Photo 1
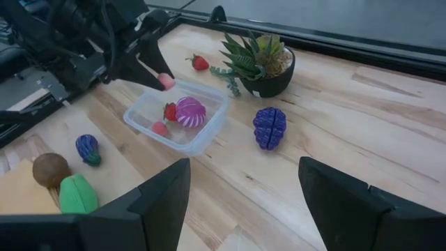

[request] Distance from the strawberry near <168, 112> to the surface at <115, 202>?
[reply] 35.5cm
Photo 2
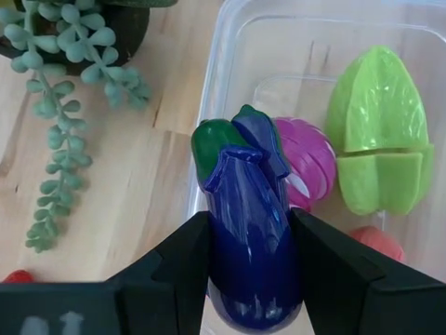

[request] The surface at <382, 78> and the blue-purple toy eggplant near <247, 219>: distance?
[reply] 9.4cm
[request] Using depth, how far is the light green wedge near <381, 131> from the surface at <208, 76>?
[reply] 7.9cm
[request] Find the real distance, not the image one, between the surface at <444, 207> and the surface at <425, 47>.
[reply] 8.6cm
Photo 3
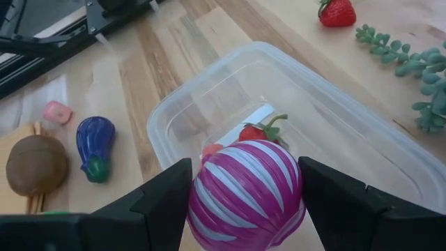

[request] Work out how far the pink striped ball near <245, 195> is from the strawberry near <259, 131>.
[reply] 9.6cm
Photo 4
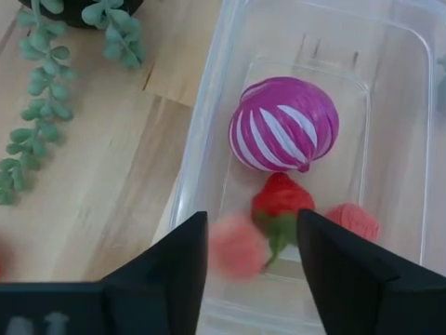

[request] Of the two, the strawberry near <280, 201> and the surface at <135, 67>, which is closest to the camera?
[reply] the strawberry near <280, 201>
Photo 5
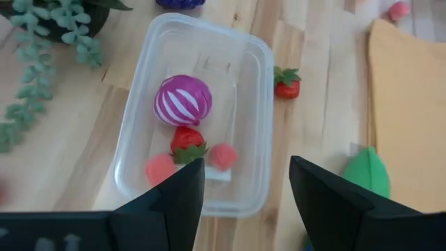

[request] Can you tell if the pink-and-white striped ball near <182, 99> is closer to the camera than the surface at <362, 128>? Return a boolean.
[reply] true
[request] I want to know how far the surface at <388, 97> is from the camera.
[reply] 32.1cm
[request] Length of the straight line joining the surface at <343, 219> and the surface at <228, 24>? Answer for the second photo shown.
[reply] 11.7cm
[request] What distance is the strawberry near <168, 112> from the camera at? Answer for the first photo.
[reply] 40.9cm
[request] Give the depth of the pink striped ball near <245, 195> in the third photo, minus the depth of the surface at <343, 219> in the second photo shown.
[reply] -8.6cm
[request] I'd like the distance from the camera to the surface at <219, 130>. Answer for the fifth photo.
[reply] 24.7cm
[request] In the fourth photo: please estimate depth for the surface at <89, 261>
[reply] 16.1cm
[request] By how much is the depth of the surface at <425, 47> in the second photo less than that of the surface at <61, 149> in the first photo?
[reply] 31.6cm
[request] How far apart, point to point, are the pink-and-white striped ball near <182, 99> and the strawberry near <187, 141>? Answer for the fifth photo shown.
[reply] 3.8cm
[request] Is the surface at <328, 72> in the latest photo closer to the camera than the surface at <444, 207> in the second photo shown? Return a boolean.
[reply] false
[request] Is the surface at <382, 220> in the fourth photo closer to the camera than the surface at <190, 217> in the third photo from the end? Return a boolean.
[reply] false
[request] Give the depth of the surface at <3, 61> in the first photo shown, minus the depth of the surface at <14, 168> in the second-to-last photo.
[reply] 58.7cm
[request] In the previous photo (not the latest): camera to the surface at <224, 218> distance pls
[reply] 16.9cm
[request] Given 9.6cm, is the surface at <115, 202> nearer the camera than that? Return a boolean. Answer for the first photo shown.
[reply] true
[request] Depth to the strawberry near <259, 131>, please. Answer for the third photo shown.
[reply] 17.2cm
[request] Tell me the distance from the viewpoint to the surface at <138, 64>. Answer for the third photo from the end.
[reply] 32.2cm
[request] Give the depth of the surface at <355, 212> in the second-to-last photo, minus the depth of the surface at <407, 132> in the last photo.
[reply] -16.1cm
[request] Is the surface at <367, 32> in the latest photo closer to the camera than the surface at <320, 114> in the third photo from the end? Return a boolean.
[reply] false
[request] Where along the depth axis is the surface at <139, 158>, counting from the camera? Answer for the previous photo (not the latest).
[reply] 17.5cm
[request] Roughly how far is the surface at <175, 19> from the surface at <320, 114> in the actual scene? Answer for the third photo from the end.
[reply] 27.3cm
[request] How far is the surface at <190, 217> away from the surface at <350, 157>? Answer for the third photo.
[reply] 13.7cm
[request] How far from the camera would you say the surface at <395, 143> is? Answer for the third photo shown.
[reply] 11.9cm
